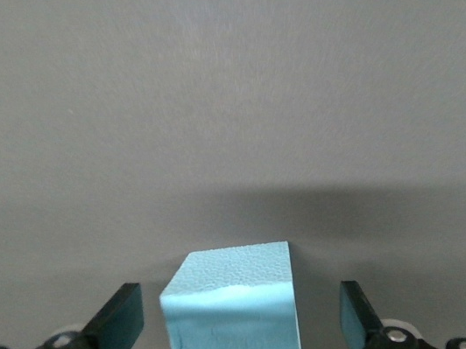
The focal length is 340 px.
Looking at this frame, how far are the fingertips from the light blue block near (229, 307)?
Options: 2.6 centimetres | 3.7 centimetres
2.6 centimetres
